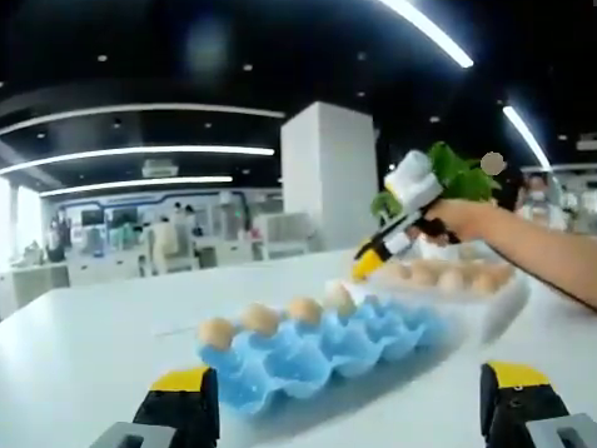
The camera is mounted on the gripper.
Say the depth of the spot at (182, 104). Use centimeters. Around 323.3 centimeters.
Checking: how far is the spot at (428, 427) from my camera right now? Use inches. About 4.6 inches.
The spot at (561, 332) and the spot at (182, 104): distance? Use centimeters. Looks like 406.4 centimeters.
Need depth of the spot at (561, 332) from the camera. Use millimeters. It's about 168 millimeters away.
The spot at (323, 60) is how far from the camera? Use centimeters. Roughly 274.0 centimeters.
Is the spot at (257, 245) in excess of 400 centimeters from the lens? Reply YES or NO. NO
